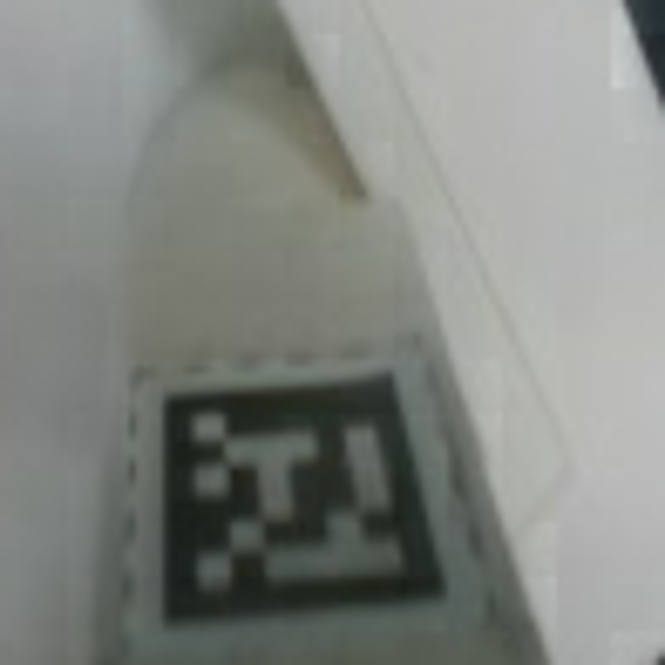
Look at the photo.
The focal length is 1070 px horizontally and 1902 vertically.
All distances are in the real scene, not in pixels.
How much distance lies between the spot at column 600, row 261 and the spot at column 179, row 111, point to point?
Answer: Approx. 5.0 centimeters.
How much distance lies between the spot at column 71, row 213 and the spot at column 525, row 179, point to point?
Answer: Approx. 5.7 centimeters.
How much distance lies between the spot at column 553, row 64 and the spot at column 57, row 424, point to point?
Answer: Approx. 6.9 centimeters.
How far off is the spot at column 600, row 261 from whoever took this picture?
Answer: Approx. 11.8 centimeters.
